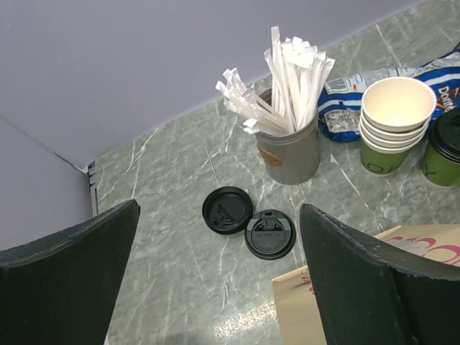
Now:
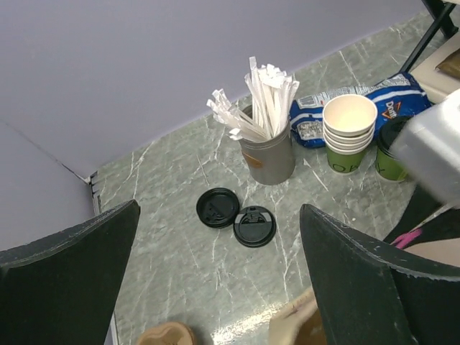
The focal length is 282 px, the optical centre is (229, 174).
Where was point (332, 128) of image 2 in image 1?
[374, 120]
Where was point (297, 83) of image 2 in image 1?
[331, 61]
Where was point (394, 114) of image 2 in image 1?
[450, 103]
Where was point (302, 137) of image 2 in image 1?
[330, 129]
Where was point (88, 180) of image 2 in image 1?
[86, 170]
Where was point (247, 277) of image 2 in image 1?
[260, 296]
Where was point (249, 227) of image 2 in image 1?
[264, 235]
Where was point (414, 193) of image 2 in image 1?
out of view
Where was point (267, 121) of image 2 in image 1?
[289, 110]
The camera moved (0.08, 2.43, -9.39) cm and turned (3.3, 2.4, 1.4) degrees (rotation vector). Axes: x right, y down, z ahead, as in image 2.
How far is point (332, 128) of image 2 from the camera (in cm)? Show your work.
Match in image 1: (374, 120)
Lens distortion: small
Corrected for the turn = (374, 120) rotated by (-3.3, -2.4, -1.4) degrees = (357, 134)
Shift in x = 357 − 332 = 25 px
Pixels from centre = 357 − 229 = 128 px
Depth = (focal length × move right − pixels from centre × move ahead) / shift = (282 × 0.08 − 128 × (-9.39)) / 25 = (22.56 − (-1201.92)) / 25 = 1224.48 / 25 = 49.0 cm
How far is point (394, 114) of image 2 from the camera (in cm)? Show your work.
Match in image 1: (450, 103)
Lens distortion: small
Corrected for the turn = (450, 103) rotated by (-3.3, -2.4, -1.4) degrees = (427, 117)
Shift in x = 427 − 394 = 33 px
Pixels from centre = 427 − 229 = 198 px
Depth = (focal length × move right − pixels from centre × move ahead) / shift = (282 × 0.08 − 198 × (-9.39)) / 33 = (22.56 − (-1859.22)) / 33 = 1881.78 / 33 = 57.0 cm
